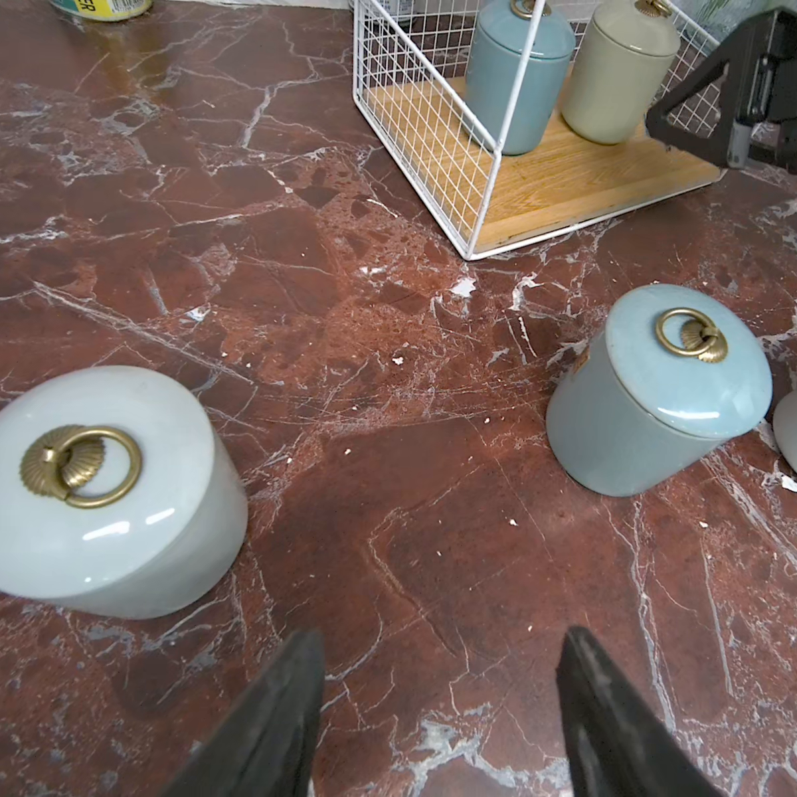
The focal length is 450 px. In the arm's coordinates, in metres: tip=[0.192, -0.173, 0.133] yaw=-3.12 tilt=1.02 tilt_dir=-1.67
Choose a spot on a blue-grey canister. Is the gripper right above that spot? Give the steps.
Blue-grey canister: pixel (667, 386)
Going straight down, the gripper lands at: (385, 666)
Error right in the image ≈ 0.108 m
Error up in the image ≈ 0.098 m
Image right, in the arm's axes = (cos(yaw), sin(yaw)) = (cos(-3.12), sin(-3.12)) = (-1.000, -0.022)
Image up, in the arm's axes = (-sin(yaw), cos(yaw)) = (0.022, -1.000)
Move = error right * image right + error up * image up = 0.108 * (-1.000, -0.022) + 0.098 * (0.022, -1.000) = (-0.106, -0.100) m
Target = tip + move = (0.192, -0.173) + (-0.106, -0.100) = (0.086, -0.273) m
Distance to move = sqrt((-0.106)^2 + (-0.100)^2) = 0.146 m
Lined up (within 0.02 m)? 0.146 >= 0.02, so no
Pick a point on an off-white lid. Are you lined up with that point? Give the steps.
Off-white lid: pixel (42, 549)
Going straight down, the gripper lands at: (385, 666)
Error right in the image ≈ -0.107 m
Error up in the image ≈ 0.024 m
Image right, in the arm's axes = (cos(yaw), sin(yaw)) = (cos(-3.12), sin(-3.12)) = (-1.000, -0.022)
Image up, in the arm's axes = (-sin(yaw), cos(yaw)) = (0.022, -1.000)
Move = error right * image right + error up * image up = -0.107 * (-1.000, -0.022) + 0.024 * (0.022, -1.000) = (0.108, -0.022) m
Target = tip + move = (0.192, -0.173) + (0.108, -0.022) = (0.300, -0.195) m
Distance to move = sqrt(0.108^2 + (-0.022)^2) = 0.110 m
Lined up (within 0.02 m)? 0.110 >= 0.02, so no
